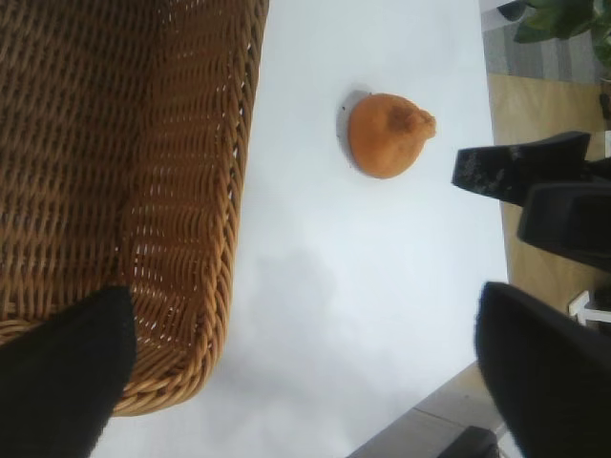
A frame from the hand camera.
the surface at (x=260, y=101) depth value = 39.8 centimetres
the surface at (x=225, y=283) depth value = 25.6 centimetres
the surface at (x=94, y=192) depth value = 29.2 centimetres
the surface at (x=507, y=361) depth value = 11.0 centimetres
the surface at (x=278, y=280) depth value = 41.1 centimetres
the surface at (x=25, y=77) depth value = 26.8 centimetres
